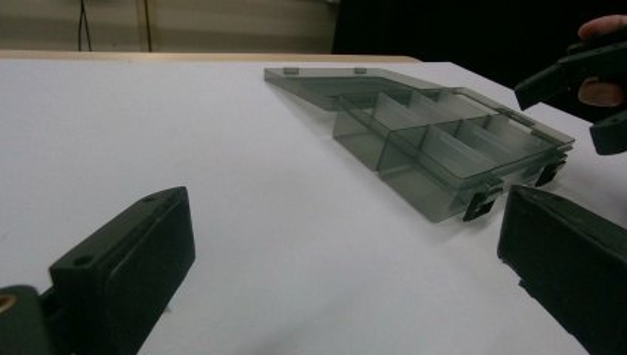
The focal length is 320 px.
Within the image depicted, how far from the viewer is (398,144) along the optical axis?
9.21 inches

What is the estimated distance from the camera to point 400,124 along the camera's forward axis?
288 mm

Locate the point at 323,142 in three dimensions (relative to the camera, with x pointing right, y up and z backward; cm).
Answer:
(0.8, 3.1, -28.7)

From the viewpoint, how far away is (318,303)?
15.7cm

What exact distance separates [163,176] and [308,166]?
0.104 m

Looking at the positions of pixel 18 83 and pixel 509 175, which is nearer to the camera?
pixel 509 175

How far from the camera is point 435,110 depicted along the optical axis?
30.9cm

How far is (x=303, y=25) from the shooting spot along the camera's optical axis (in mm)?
1726

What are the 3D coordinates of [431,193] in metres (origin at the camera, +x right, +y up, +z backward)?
(0.081, -0.010, -0.222)

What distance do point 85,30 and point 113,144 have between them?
1272mm

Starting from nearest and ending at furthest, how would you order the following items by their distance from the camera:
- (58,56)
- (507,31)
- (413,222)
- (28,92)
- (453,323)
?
(453,323)
(413,222)
(28,92)
(58,56)
(507,31)

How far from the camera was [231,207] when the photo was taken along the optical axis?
0.650ft

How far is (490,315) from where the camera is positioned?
171 millimetres

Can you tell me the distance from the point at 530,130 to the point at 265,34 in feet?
5.049

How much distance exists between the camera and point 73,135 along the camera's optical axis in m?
0.226

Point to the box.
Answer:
(435,151)

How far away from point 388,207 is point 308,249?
0.075 metres

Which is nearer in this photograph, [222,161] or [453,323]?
[453,323]
